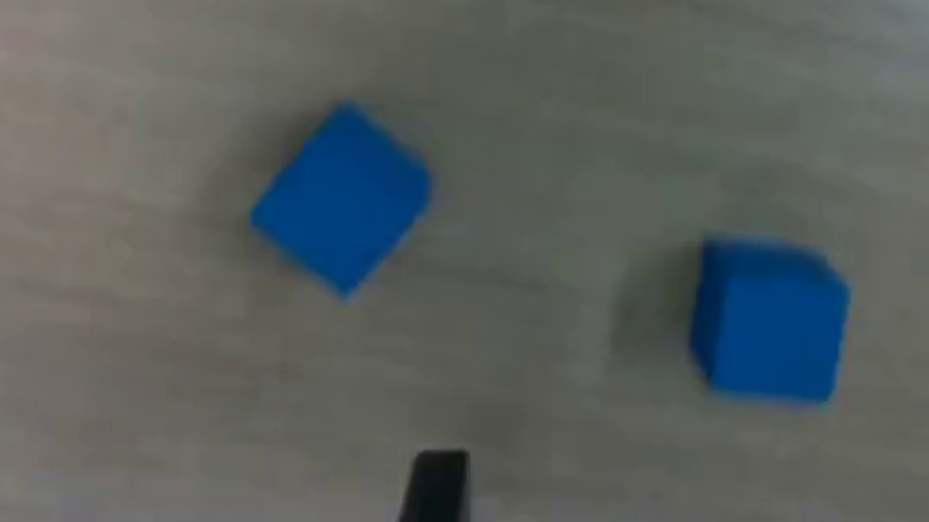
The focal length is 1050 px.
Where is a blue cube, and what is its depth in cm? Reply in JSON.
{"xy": [338, 207], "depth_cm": 20.4}
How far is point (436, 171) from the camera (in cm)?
23.1
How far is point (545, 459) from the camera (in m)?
0.244
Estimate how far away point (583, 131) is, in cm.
23.2
